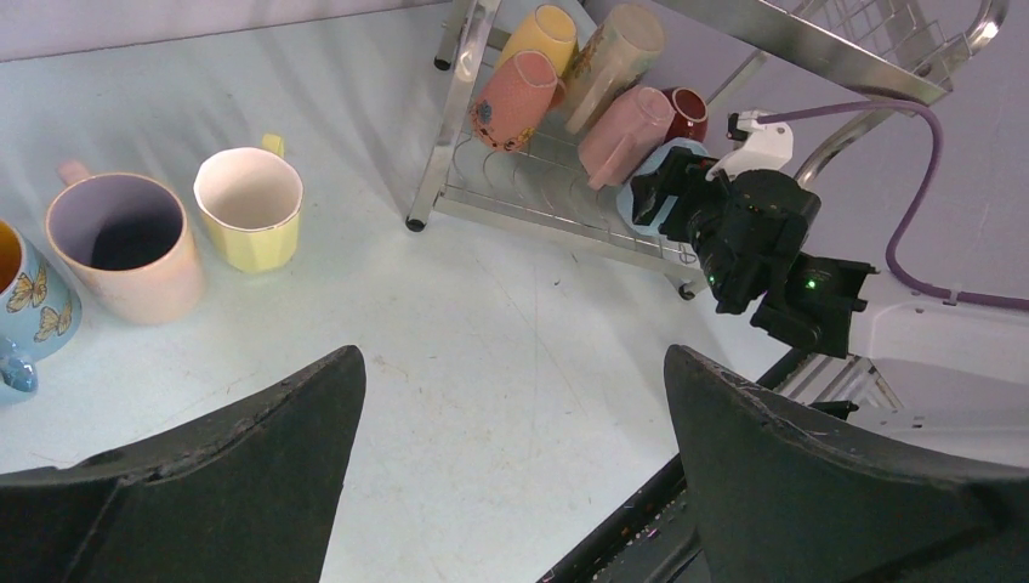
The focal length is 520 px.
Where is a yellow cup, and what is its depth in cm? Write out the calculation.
Location: (545, 33)
Opposite edges: (515, 33), (569, 60)
Span in the image = sqrt((569 - 515)^2 + (60 - 33)^2) = 60 px
True span: about 7.1 cm
Distance = focal length * true span / span in the image = 520 * 7.1 / 60 = 61.5 cm
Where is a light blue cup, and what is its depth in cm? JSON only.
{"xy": [648, 230], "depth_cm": 58.3}
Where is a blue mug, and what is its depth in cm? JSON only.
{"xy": [40, 312], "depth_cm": 38.2}
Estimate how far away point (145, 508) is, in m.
0.062
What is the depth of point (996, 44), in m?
0.562
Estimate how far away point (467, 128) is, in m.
0.688
